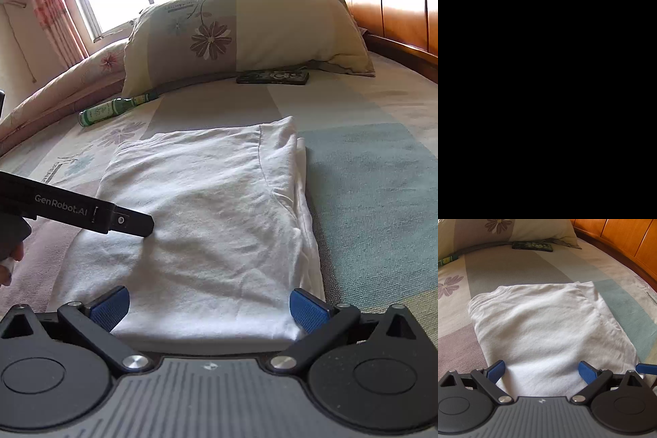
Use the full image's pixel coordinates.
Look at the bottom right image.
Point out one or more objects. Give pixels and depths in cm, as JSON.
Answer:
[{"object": "pillow", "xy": [502, 230], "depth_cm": 35.6}, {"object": "white garment", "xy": [543, 323], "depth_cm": 18.5}, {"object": "bed", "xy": [513, 267], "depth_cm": 30.8}]

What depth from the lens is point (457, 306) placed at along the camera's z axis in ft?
0.681

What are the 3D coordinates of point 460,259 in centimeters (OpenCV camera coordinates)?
(-31.6, -26.1, 32.4)

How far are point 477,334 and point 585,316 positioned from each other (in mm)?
178

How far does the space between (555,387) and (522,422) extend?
96 mm

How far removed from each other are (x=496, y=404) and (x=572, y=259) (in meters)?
0.472

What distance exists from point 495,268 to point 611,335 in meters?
0.327

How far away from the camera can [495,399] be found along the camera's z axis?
59mm

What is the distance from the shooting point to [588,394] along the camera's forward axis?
0.065 metres

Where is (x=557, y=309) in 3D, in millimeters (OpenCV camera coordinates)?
(16, -32, 203)

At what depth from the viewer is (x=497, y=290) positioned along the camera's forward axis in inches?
8.45

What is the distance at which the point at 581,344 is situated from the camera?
171 mm

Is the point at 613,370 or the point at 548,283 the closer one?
the point at 613,370

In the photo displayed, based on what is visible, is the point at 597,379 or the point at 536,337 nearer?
the point at 597,379

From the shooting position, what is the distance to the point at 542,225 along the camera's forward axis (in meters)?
0.403

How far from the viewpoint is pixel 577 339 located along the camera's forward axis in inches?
6.85

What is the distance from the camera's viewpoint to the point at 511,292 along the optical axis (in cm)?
21.5
